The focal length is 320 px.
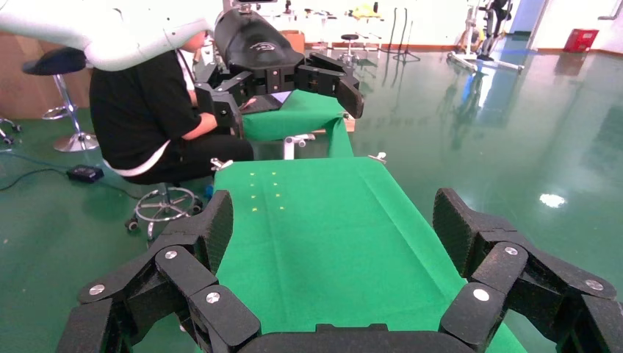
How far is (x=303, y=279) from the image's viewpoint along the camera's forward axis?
65.8 centimetres

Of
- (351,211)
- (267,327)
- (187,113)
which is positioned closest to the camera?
(267,327)

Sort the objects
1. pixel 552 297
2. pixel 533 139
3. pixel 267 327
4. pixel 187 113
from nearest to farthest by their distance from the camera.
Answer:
pixel 552 297, pixel 267 327, pixel 187 113, pixel 533 139

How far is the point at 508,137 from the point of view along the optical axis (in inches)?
93.17

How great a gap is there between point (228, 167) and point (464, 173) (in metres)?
1.51

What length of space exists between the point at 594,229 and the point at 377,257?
58.34 inches

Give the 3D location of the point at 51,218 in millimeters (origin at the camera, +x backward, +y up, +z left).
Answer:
(-1470, -179, 1213)

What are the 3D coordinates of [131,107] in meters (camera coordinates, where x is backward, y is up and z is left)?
(-1.057, 0.240, 0.604)

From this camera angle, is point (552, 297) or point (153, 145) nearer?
point (552, 297)

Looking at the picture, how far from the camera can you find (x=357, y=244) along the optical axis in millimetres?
747

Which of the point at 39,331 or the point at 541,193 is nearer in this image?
the point at 39,331

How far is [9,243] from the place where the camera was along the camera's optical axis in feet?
4.38

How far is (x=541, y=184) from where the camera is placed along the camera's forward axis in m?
1.87

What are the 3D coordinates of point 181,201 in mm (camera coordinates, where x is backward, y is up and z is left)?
(-1541, -105, 635)

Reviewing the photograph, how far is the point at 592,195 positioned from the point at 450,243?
2.22 metres

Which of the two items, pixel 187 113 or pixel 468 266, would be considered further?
pixel 187 113

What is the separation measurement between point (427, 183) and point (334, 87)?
1695 millimetres

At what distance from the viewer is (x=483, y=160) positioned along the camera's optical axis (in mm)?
2086

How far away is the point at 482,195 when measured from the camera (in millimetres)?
1767

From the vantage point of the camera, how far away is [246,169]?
103.0 centimetres

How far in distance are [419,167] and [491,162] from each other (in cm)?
48.8

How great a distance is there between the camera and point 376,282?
657mm

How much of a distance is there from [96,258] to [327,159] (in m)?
1.01
